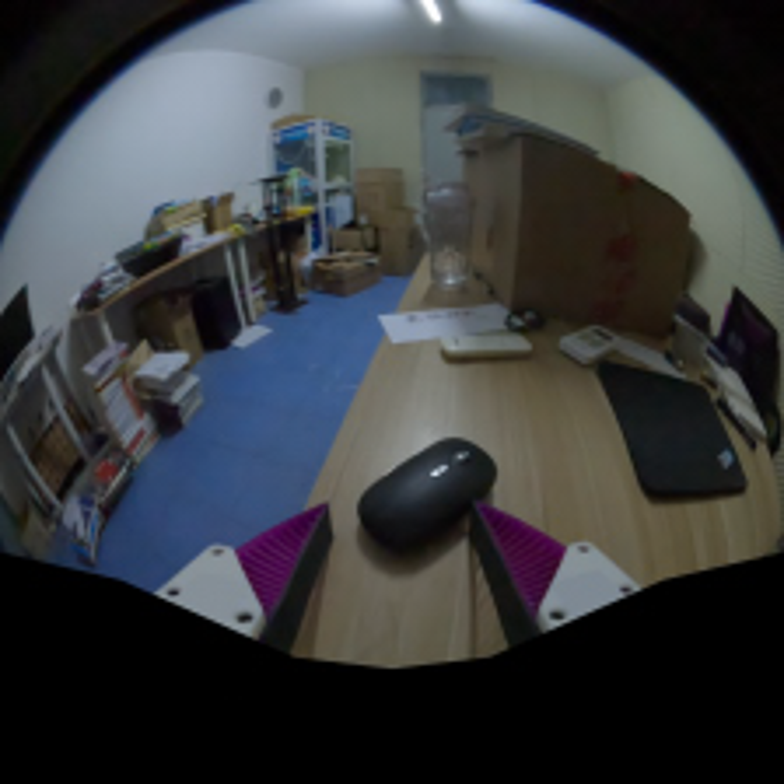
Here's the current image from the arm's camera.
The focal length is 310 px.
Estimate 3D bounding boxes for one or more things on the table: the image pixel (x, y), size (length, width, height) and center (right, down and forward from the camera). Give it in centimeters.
1. black computer mouse: [425, 495]; [9.1, 4.9, 3.3]; [2.4, 7.0, 19.1] cm

